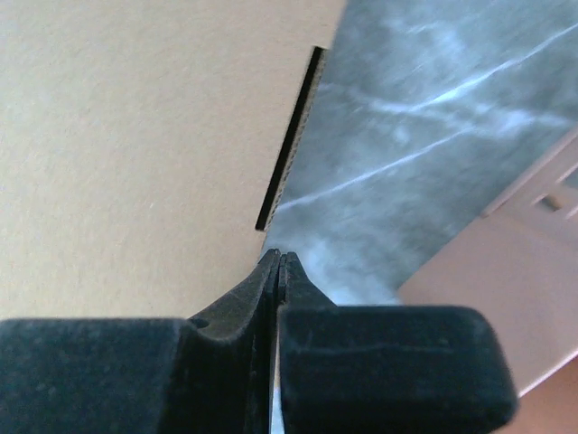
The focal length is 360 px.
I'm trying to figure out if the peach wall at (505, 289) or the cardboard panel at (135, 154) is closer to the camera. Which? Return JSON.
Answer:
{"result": "peach wall"}
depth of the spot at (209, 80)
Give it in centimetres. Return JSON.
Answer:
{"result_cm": 15.6}
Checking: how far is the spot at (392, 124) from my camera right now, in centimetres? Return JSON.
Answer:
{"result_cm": 17.1}
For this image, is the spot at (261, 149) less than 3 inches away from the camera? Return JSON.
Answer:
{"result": false}
